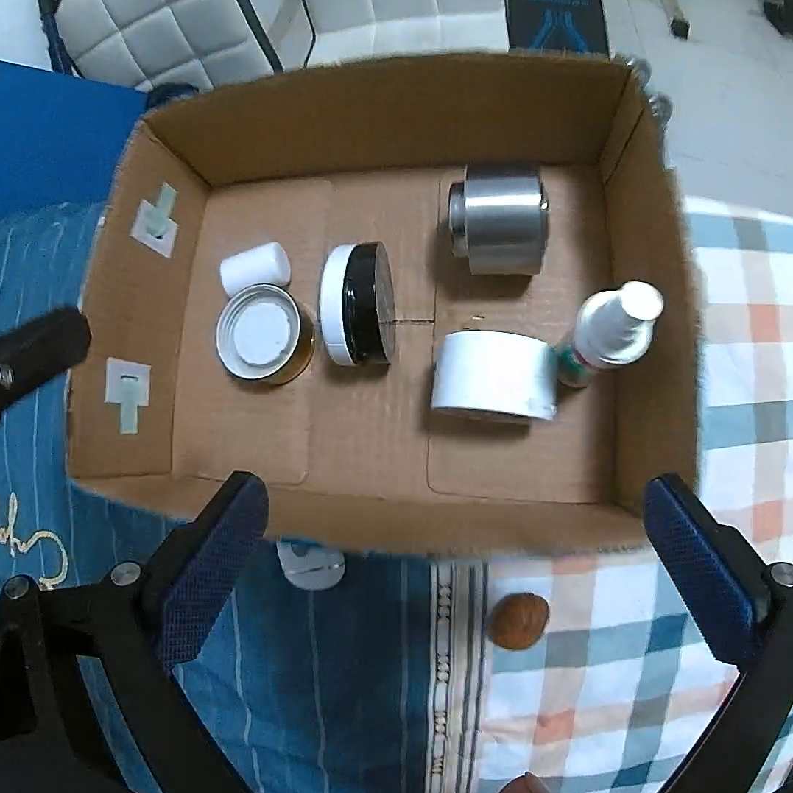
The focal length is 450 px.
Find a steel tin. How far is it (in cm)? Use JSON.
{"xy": [502, 219], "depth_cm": 23.9}
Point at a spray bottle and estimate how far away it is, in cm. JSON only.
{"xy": [612, 318], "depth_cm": 17.0}
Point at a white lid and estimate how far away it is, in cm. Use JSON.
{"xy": [263, 333], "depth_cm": 28.3}
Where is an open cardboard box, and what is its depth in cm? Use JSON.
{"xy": [384, 101], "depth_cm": 25.7}
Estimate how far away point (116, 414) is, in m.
0.242
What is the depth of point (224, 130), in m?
0.270
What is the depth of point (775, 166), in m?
1.098
